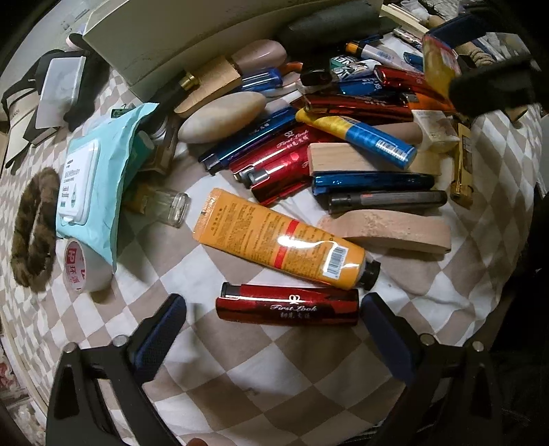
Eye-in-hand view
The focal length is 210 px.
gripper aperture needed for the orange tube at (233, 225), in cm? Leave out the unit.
2.8
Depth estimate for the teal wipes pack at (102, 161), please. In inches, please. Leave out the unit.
3.8
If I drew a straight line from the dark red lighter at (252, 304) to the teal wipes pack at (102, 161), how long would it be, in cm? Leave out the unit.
13.2
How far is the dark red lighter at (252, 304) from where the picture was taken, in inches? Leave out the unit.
4.3
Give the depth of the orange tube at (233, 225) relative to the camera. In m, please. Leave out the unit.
0.122
